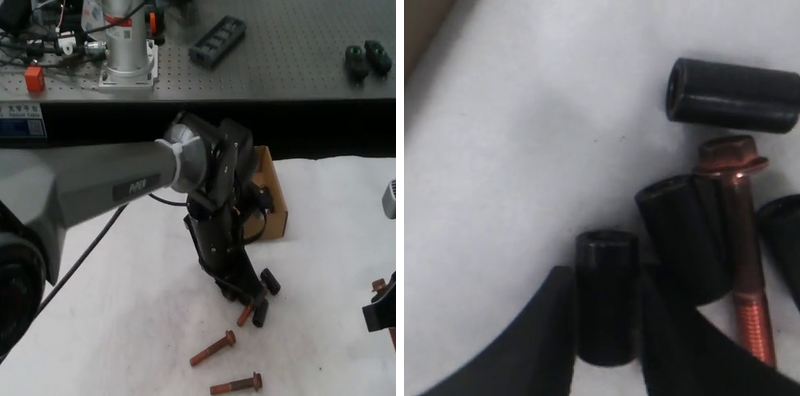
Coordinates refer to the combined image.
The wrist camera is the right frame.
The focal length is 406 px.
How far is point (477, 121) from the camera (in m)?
0.118
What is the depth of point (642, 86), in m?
0.121
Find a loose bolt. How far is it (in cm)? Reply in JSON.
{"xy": [742, 249], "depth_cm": 11.1}
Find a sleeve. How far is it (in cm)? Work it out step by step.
Location: (606, 280)
Edge pixels: (607, 230), (607, 367)
Size in pixels = 367 - 230 = 137 px
Actual size ~ 3.5 cm
Depth = focal length * actual size / size in pixels = 406 * 3.5 / 137 = 10.4 cm
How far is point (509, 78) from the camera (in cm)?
11.8
